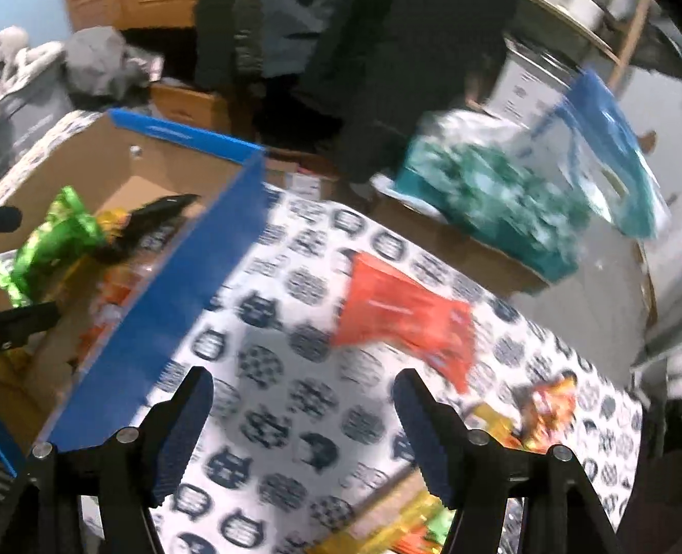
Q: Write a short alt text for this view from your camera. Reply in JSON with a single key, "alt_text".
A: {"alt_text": "A black two-fingered gripper above a cat-print cloth with shiny packets on it, beside an open blue-edged cardboard box"}
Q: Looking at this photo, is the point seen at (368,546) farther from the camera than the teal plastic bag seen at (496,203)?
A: No
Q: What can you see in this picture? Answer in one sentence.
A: My gripper is over a table covered in a white cloth with dark cat faces, where colourful packets lie next to an open box with more packets inside, and a teal and clear plastic bag sits beyond the table.
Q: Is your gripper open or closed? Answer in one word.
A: Open
